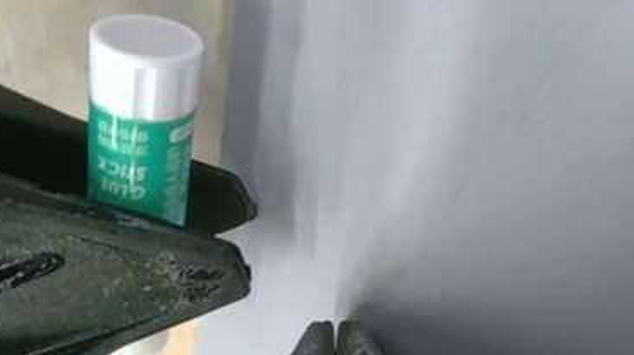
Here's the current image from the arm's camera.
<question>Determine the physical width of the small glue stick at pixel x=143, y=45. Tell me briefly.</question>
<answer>1.8 centimeters</answer>
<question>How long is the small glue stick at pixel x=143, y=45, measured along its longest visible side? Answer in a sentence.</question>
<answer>I'd guess 3.6 centimeters.</answer>
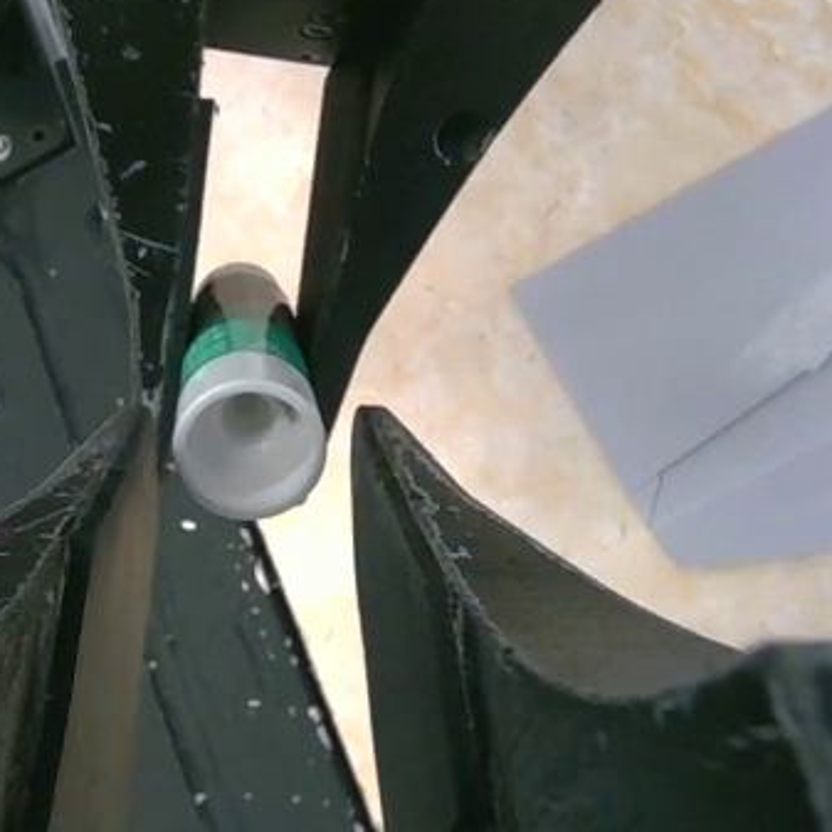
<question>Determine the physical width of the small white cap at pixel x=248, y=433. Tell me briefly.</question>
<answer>1.9 centimeters</answer>
